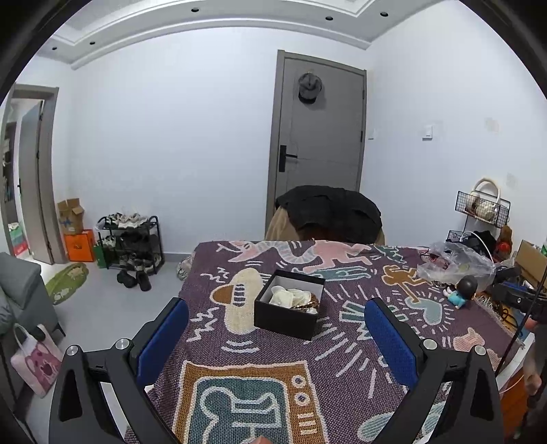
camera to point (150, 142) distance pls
148.8 cm
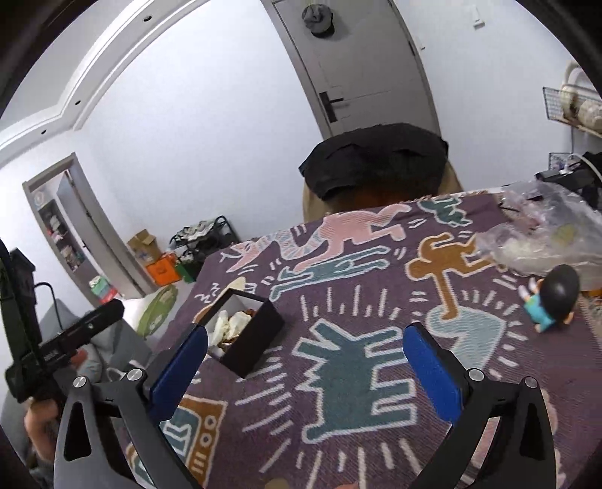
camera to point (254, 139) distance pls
155.5 cm
